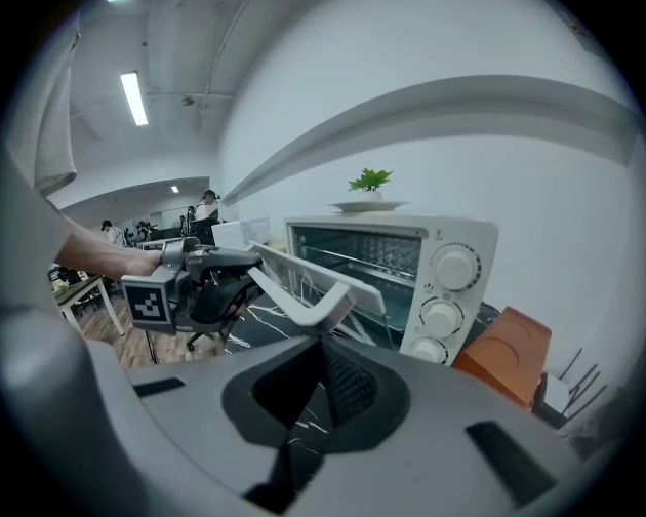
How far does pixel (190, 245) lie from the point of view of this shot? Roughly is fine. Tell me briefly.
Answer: 19 centimeters, roughly.
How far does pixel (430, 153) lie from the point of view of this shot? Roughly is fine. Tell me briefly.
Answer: 50 centimeters, roughly.
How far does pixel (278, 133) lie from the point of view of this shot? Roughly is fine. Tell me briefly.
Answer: 99 centimeters, roughly.
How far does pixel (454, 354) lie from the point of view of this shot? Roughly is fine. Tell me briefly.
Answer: 14 centimeters, roughly.
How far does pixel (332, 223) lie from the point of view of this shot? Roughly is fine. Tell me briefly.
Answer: 27 centimeters, roughly.
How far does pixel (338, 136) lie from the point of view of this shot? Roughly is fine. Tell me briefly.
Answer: 80 centimeters, roughly.
